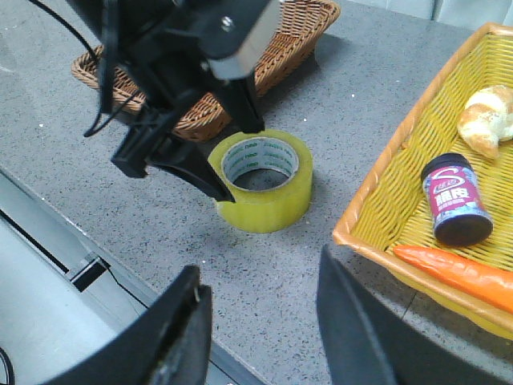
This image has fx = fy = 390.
**Distance between the croissant at (485, 124) and the yellow basket at (387, 214) please
Answer in inches. Answer in JSON.**
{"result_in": 6.3}

**I'd like the real length of the dark jar, please. Answer in inches. Answer in JSON.**
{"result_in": 3.5}

**What's the camera depth reading for the croissant, in inches? Answer in JSON.**
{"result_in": 16.7}

